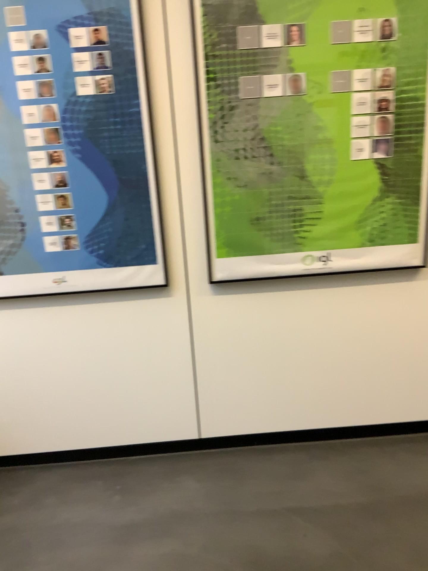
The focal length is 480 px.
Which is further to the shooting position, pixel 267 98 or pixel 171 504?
pixel 171 504

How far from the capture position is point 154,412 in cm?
220

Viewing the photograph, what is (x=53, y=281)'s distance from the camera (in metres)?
1.98

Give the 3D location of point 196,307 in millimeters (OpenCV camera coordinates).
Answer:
(-73, 123, 2057)

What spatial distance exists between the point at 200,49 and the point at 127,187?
0.58m

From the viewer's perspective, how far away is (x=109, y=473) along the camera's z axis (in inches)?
84.5

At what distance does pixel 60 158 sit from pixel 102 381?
3.21 feet

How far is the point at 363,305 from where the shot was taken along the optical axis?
6.83 ft

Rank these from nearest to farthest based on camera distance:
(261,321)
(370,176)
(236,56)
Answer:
1. (236,56)
2. (370,176)
3. (261,321)

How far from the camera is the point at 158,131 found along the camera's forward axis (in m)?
1.82

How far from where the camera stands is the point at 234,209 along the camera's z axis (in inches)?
75.6

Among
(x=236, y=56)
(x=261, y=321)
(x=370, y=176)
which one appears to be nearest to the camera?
(x=236, y=56)

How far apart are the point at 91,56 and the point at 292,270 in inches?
44.3

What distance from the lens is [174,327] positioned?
2.08m

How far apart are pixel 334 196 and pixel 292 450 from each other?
1.18 metres

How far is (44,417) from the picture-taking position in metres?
2.18

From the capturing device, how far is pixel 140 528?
1827 millimetres

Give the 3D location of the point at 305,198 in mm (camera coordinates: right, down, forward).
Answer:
(370, -323, 1908)

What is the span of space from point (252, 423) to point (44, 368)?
982mm

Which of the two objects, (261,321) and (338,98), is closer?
(338,98)

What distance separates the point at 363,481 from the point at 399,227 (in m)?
1.08

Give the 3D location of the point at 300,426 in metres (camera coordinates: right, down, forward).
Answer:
(0.42, 0.70, 2.26)

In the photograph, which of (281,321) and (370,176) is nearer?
(370,176)
